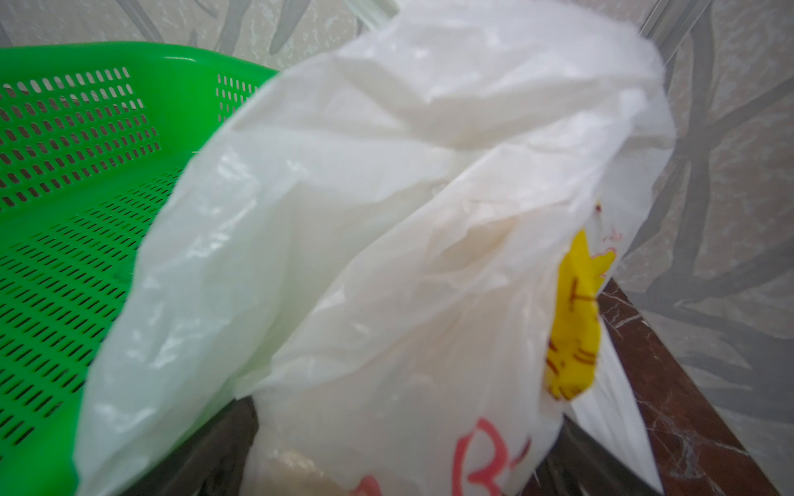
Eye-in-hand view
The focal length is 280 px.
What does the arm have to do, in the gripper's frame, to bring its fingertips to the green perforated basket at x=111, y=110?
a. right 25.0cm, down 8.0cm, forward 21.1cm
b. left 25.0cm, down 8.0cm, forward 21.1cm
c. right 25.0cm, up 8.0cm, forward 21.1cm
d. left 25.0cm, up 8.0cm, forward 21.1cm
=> d. left 25.0cm, up 8.0cm, forward 21.1cm
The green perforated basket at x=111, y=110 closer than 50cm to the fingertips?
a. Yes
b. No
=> a. Yes
